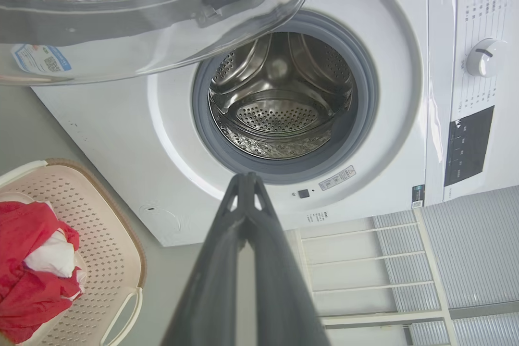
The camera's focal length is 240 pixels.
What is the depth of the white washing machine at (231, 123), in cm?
47.2
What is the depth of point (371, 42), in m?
0.365
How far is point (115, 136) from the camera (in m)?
0.506
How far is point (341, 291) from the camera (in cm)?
178.8
